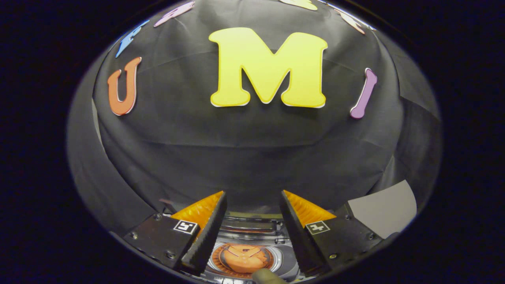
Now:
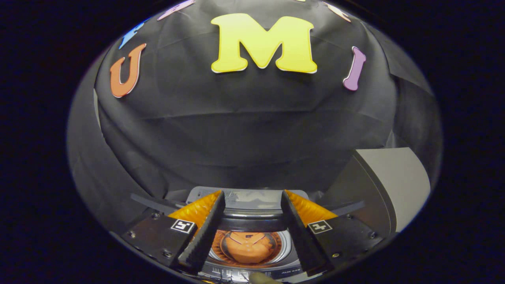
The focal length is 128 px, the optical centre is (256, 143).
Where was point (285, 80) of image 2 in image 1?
[290, 115]
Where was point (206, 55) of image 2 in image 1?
[205, 81]
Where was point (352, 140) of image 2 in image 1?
[351, 165]
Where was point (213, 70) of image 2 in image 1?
[212, 103]
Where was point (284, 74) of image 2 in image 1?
[290, 109]
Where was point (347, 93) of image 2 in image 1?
[352, 121]
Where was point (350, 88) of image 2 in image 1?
[356, 117]
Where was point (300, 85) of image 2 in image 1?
[306, 118]
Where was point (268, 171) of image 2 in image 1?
[266, 195]
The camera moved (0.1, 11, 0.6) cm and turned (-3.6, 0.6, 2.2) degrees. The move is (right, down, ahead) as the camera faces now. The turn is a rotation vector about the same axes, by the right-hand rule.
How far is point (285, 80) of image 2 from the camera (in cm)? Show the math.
In image 1: (290, 115)
Lens distortion: too large to triangulate
Estimated depth ~ 36.3 cm
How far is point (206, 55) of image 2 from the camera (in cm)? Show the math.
In image 1: (205, 81)
Lens distortion: too large to triangulate
Estimated depth ~ 27.9 cm
